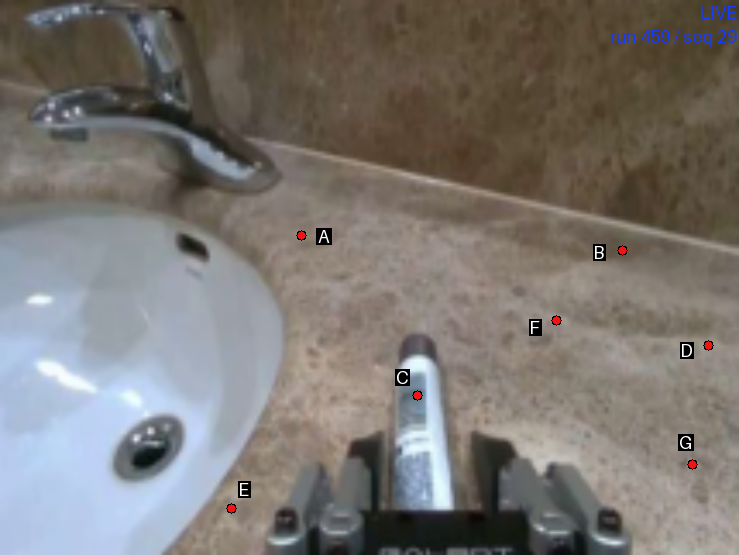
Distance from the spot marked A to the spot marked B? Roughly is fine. The vector from the spot marked B to the spot marked A has a length of 0.24 m.
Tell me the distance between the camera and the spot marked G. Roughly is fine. The spot marked G has a depth from the camera of 0.20 m.
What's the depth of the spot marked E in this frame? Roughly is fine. The depth at the spot marked E is 0.22 m.
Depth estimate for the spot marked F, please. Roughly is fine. In this image, the depth of the spot marked F is roughly 0.28 m.
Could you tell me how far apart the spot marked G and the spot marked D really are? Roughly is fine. In the real scene, the spot marked G and the spot marked D are separated by 0.07 m, point to point.
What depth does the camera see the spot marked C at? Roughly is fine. The spot marked C is at a depth of 0.23 m.
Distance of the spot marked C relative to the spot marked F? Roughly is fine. The spot marked C lies at a distance from the spot marked F of about 0.11 m.
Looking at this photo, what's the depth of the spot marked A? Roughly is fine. From where the picture was taken, the spot marked A is about 0.39 m away.
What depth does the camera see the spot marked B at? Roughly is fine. Measured from the camera, the spot marked B is 0.32 m away.
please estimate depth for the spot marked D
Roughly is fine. In camera coordinates, the spot marked D has a depth of 0.25 m.
